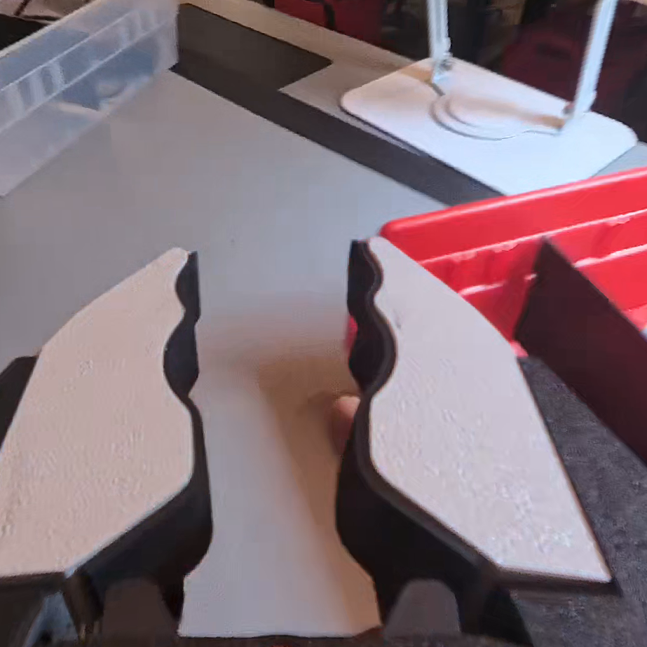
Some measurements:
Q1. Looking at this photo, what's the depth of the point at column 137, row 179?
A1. 0.438 m

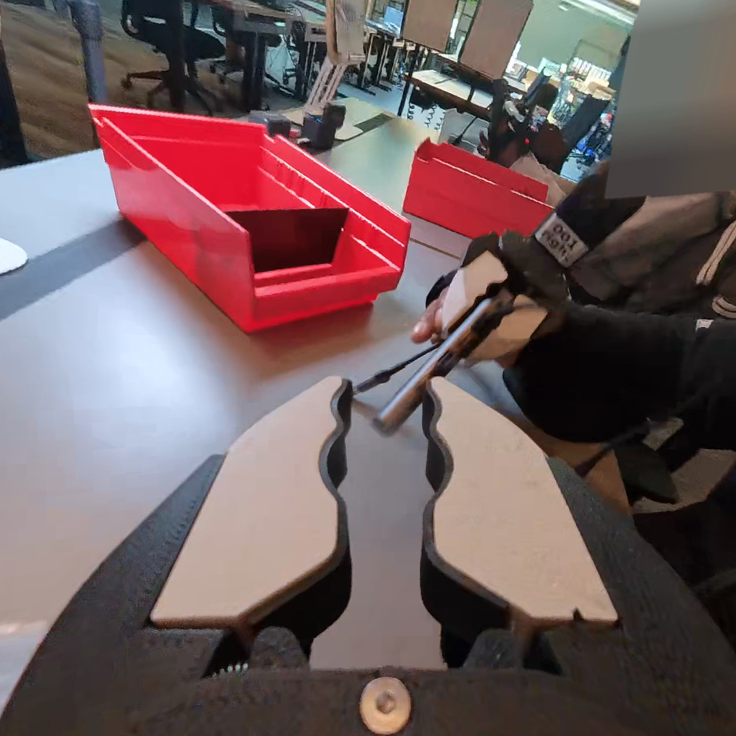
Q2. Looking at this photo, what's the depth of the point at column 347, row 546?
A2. 0.073 m

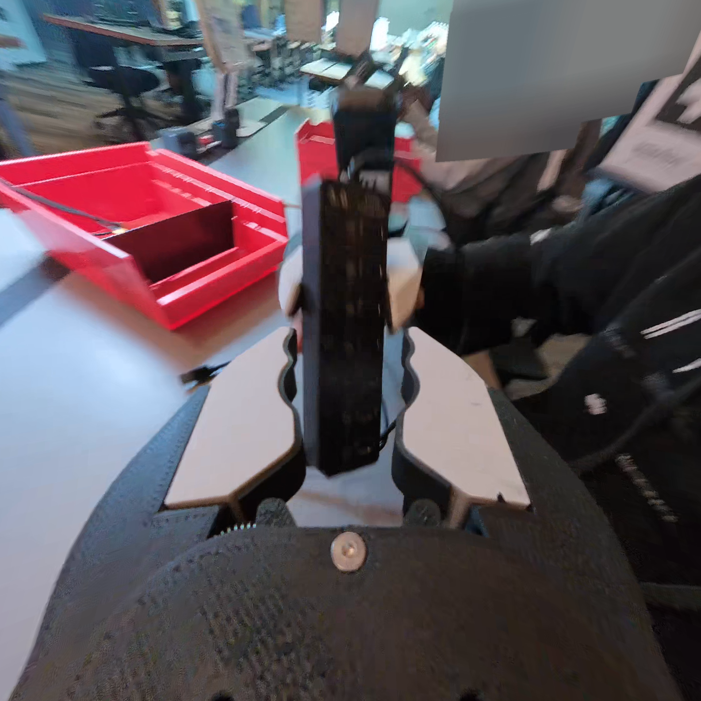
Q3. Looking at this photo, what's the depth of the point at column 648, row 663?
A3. 0.042 m

